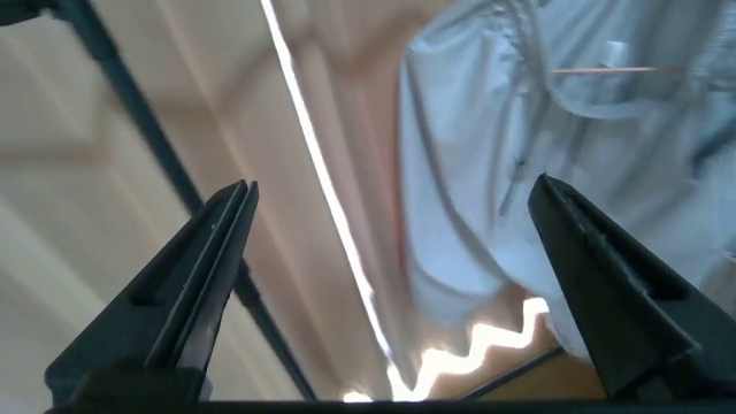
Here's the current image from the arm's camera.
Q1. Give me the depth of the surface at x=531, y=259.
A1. Looking through the camera, the surface at x=531, y=259 is about 63.3 cm away.

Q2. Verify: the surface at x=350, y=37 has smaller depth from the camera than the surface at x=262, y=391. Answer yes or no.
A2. Yes

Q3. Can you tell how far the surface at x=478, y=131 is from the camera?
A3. In this image, the depth of the surface at x=478, y=131 is roughly 53.6 cm.

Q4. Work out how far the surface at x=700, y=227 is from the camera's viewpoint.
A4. Looking through the camera, the surface at x=700, y=227 is about 49.3 cm away.

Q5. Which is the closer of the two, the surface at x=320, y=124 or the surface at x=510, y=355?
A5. For the surface at x=320, y=124 versus the surface at x=510, y=355, closer to the camera is the surface at x=320, y=124.

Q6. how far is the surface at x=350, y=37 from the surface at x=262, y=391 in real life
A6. The 3D distance between the surface at x=262, y=391 and the surface at x=350, y=37 comes to 81.9 cm.

